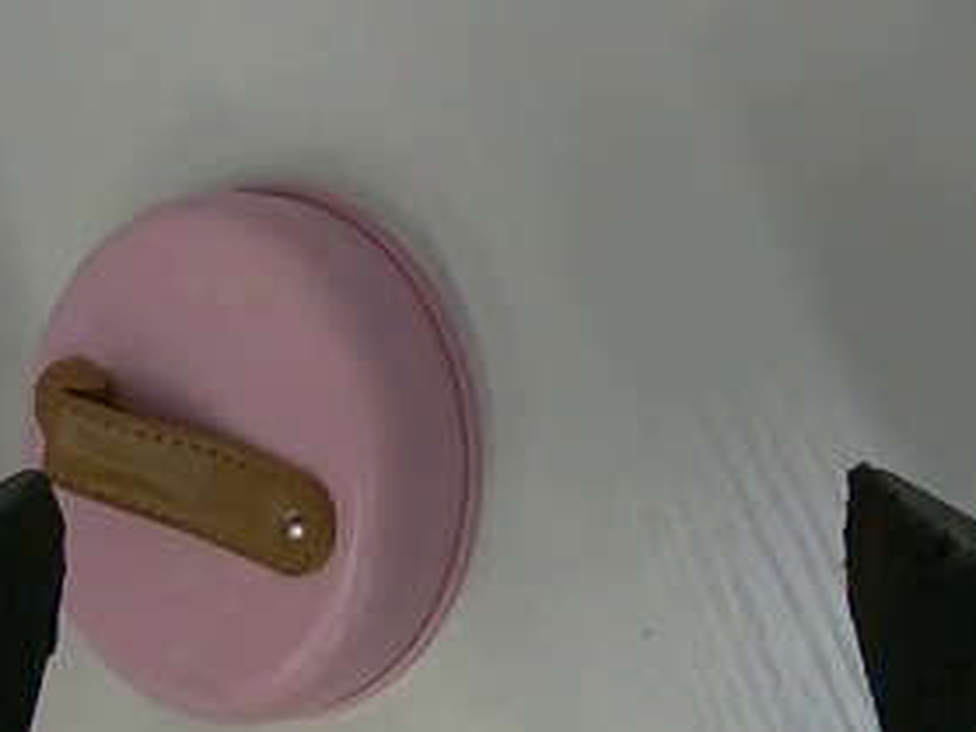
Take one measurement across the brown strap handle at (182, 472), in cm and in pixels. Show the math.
Actual span ≈ 2.0 cm
Endpoints: (157, 521), (203, 431)
Apparent span = √((203 − 157)² + (521 − 431)²) = 101 px
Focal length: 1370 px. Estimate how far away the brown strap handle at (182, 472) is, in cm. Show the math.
Distance = focal length × actual span ÷ apparent span = 1370 × 2.0 ÷ 101 = 27.1 cm
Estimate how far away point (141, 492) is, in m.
0.26
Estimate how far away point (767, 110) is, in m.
0.22
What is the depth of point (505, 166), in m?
0.25
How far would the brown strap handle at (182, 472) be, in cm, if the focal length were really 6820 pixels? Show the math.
Distance = focal length × actual span ÷ apparent span = 6820 × 2.0 ÷ 101 = 135.0 cm
